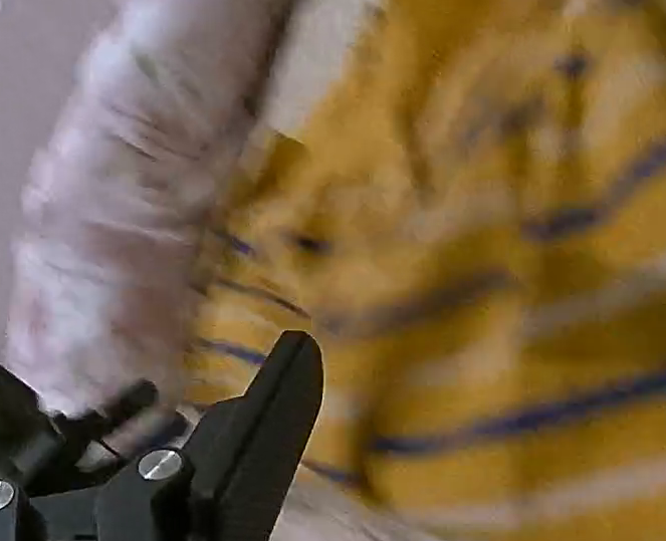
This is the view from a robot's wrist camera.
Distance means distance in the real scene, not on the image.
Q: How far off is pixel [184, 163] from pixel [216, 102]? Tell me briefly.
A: About 8.5cm, straight-line.
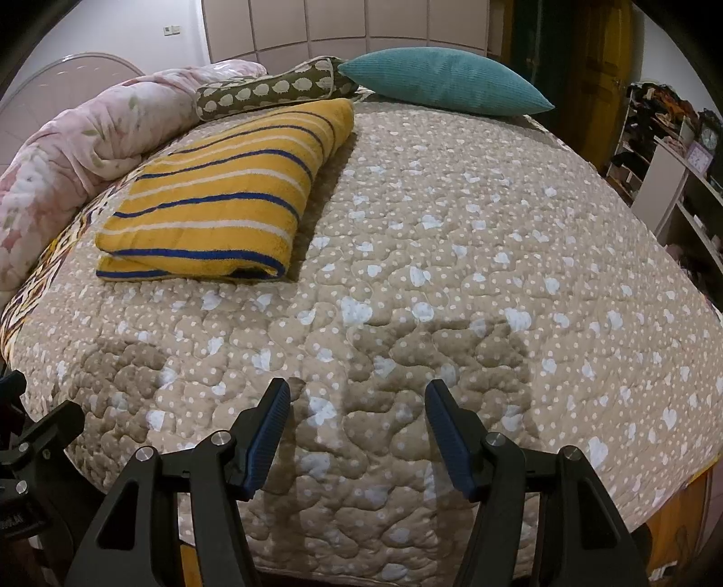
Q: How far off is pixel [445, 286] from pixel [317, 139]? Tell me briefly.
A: About 15.9cm, straight-line.
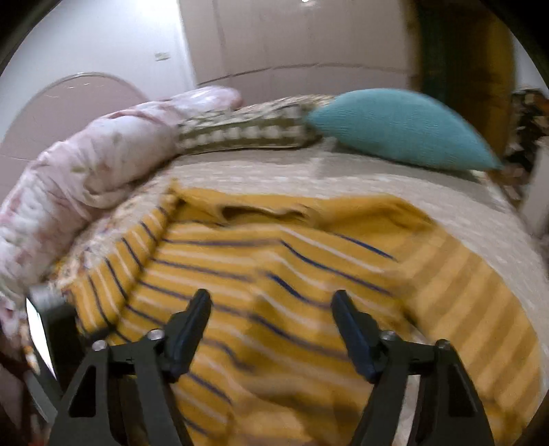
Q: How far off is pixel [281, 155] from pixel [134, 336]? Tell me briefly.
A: About 45.4cm, straight-line.
